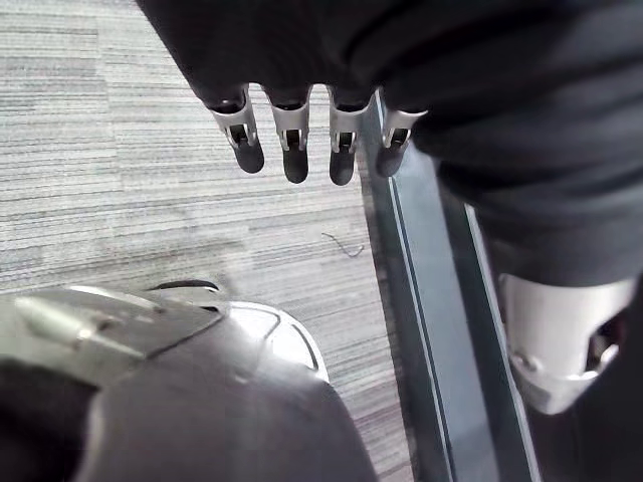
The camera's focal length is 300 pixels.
Relative to point x=421, y=342, point x=405, y=339 is further back by 3.6 in.
The 3D distance between point x=124, y=149 and point x=204, y=444 comes to 24.4 in.
The 3D distance between point x=421, y=342 and point x=130, y=428 comes to 21.4 in.
Point x=204, y=444 is at a depth of 4.0 in.
Of point x=130, y=428 and point x=124, y=149, the one sitting further away is point x=124, y=149.
The distance between the lens and point x=391, y=465 is 26.2 in.
The camera's distance to point x=50, y=270 comes out to 19.7 in.
As the crow flies, point x=391, y=465 to point x=405, y=339 is 10.8 in.
